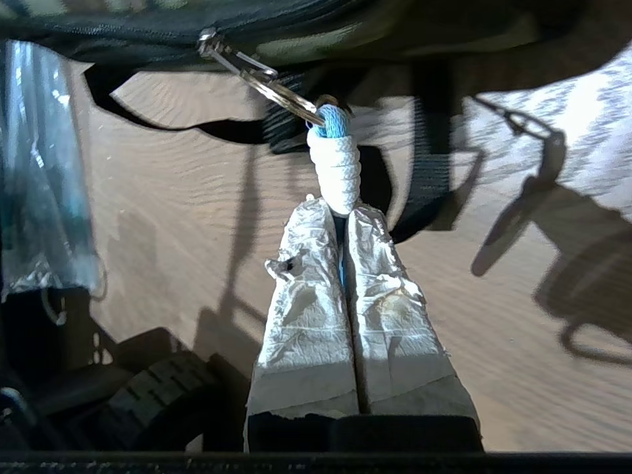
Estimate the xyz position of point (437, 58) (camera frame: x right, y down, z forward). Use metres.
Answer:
(0.070, -0.103, 0.247)

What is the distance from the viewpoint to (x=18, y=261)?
611 millimetres

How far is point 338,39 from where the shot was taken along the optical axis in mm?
160

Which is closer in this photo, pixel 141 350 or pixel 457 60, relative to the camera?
pixel 457 60

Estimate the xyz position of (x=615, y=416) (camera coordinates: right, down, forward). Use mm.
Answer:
(168, 101, 241)

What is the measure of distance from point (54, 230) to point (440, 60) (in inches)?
22.65

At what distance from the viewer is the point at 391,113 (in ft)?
0.918

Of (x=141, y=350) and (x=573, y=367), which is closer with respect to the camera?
(x=573, y=367)

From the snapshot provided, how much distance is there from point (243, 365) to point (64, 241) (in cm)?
35.1

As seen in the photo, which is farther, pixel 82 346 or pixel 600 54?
pixel 82 346

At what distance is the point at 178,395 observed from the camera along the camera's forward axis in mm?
399

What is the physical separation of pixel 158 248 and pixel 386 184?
0.327 m

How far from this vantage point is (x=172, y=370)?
42.5 centimetres

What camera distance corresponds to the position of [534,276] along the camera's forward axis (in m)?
0.252

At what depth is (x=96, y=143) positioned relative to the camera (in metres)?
0.552

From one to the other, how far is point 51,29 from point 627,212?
0.293 meters

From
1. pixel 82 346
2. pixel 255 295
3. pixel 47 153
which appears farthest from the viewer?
pixel 82 346

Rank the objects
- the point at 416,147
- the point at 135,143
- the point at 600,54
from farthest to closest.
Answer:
the point at 135,143 > the point at 416,147 > the point at 600,54

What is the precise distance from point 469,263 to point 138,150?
391 millimetres

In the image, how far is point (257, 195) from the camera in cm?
37.9

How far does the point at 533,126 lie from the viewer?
0.766 ft

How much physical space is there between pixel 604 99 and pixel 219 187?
1.013 ft

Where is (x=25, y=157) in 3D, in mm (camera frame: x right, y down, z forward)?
(-408, -111, 575)
